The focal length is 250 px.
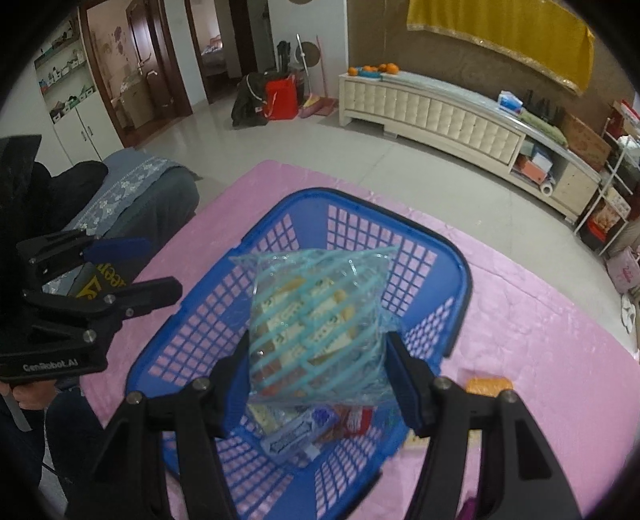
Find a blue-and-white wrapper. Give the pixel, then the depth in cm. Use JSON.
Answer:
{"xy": [300, 436], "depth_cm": 18.8}

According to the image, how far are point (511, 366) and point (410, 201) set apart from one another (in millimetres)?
930

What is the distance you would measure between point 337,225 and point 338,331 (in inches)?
6.53

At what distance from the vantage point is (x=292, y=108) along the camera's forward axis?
1.52 meters

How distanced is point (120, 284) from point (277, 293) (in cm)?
65.8

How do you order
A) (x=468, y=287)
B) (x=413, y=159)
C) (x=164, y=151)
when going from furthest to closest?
(x=164, y=151)
(x=413, y=159)
(x=468, y=287)

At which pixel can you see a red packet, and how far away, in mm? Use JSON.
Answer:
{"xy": [355, 420], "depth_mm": 186}

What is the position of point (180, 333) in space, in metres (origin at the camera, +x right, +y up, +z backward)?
(-0.113, -0.049, -0.168)

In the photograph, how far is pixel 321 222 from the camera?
0.25 meters

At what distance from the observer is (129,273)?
1.675 feet

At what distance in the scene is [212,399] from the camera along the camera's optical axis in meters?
0.07

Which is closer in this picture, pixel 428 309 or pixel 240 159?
pixel 428 309

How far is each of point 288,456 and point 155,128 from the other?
3.26m

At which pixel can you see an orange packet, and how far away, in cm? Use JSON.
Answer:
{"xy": [487, 386], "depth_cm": 20.9}

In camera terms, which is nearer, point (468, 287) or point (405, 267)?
point (468, 287)

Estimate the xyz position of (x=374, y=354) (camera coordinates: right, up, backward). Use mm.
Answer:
(21, -32, -90)

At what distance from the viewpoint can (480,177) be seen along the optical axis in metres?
1.12

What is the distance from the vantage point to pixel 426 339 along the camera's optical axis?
0.575ft

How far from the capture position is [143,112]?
2109 millimetres

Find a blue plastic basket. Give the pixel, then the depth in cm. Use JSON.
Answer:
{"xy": [460, 280], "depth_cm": 16.7}

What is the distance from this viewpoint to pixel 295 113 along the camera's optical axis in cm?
157.9
